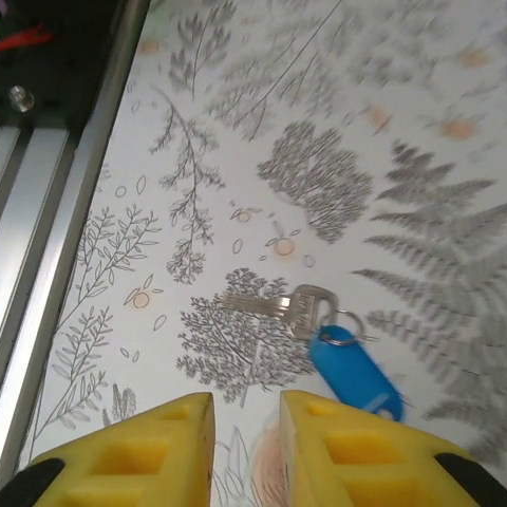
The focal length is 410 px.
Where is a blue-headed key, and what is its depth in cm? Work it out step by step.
Pixel: (356, 379)
Opposite edges: (336, 393), (374, 362)
Size in the image = √((374 − 336)² + (393 − 362)²) = 49 px
Physical size ≈ 2.1 cm
Distance = focal length × physical size / size in the image = 410 × 2.1 / 49 = 17.6 cm
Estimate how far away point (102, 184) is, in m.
0.220
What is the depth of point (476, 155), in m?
0.218
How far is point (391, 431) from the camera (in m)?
0.070
